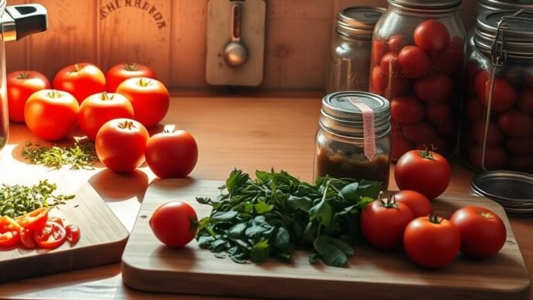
the jar of canned tomatoes located at (420, 61) depth estimate: 2.03 meters
distance the point at (188, 116) to the ripe red tomato located at (102, 112): 0.18 meters
measured depth of the ripe red tomato located at (102, 112): 2.11 meters
